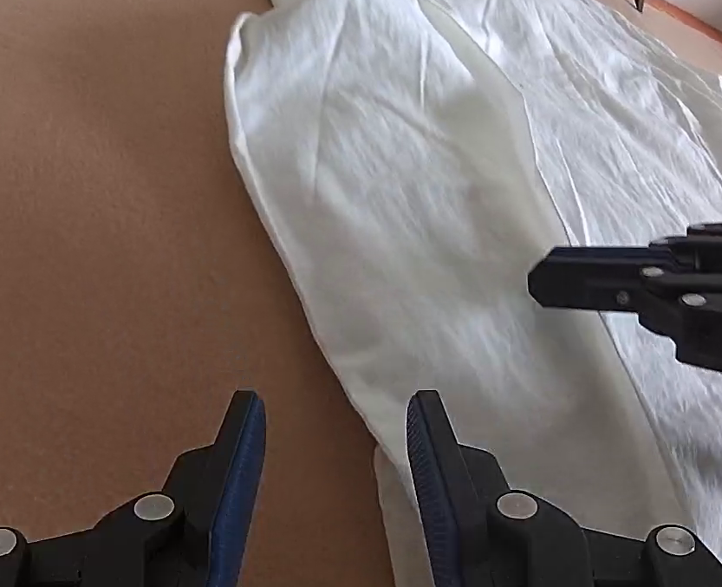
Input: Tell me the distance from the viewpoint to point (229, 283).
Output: Looks like 18.1 cm.
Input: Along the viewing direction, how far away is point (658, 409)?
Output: Estimated at 18.9 cm.
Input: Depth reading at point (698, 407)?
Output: That's 19.8 cm.
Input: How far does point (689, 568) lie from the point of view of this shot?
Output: Somewhere near 5.9 cm.
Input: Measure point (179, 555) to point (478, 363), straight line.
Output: Looks like 12.5 cm.
